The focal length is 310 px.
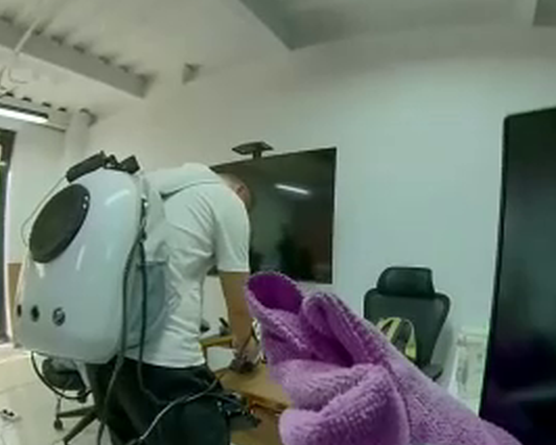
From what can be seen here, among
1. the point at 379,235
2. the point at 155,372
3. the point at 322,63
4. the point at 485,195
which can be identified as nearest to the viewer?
the point at 155,372

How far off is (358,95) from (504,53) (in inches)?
34.61

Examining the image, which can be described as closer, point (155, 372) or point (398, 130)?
point (155, 372)

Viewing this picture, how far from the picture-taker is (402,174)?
1645 millimetres

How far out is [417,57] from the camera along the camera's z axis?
169.7cm

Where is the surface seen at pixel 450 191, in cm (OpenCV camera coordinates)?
(86.7, -19.7, 148.2)

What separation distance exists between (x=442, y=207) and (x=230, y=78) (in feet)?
6.051

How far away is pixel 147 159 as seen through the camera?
9.574 feet

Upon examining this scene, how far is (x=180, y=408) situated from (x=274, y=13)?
7.268 feet

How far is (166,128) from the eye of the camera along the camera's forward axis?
2820mm

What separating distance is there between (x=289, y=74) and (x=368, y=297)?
1571mm

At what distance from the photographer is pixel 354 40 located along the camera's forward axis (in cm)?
195.2

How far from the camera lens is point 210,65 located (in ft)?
8.710

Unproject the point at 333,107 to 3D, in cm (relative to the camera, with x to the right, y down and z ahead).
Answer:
(30.5, -71.0, 194.5)

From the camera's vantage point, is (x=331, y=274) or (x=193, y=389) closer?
(x=193, y=389)

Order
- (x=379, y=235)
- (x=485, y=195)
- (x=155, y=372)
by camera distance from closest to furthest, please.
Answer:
(x=155, y=372) → (x=485, y=195) → (x=379, y=235)

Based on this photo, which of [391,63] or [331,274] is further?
[391,63]

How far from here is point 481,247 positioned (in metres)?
1.345

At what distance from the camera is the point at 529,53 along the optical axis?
1326 mm

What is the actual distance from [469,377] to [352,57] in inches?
77.05

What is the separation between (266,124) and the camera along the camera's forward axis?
2208 mm

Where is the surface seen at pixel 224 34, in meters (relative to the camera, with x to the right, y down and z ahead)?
(-0.447, -1.347, 2.320)

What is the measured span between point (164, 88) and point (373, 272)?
98.28 inches
